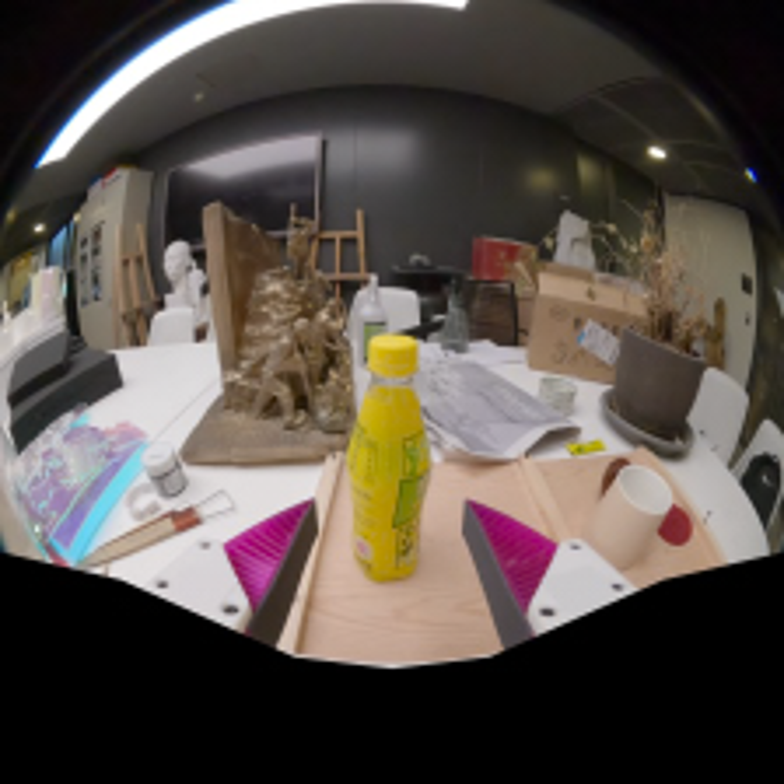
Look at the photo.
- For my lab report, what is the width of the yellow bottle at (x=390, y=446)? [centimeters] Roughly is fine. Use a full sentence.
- The yellow bottle at (x=390, y=446) is approximately 6 cm in width.
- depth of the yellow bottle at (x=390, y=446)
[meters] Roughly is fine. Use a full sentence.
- Seen from the camera, the yellow bottle at (x=390, y=446) lies at a depth of 0.19 m.
